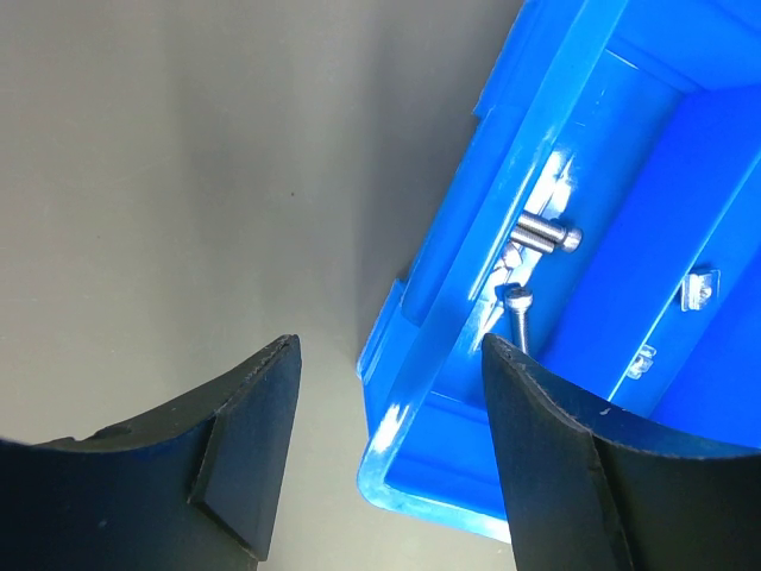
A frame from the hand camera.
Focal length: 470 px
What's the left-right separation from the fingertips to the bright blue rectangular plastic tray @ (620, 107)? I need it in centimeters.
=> That's 10 cm right.
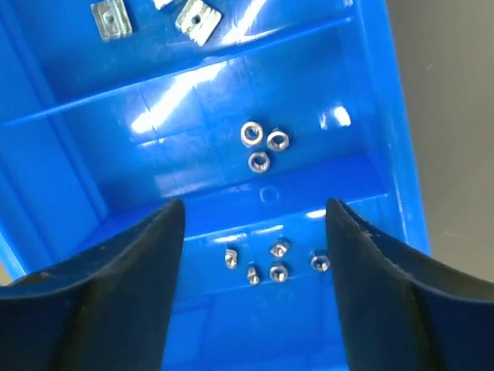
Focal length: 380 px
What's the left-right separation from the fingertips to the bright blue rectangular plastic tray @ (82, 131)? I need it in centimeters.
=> That's 11 cm left.
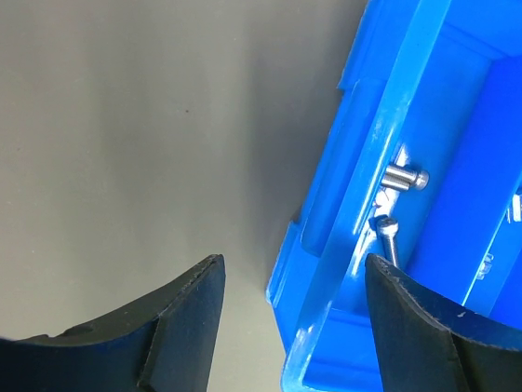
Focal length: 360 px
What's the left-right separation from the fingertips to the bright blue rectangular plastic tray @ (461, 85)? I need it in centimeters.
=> That's 10 cm right.
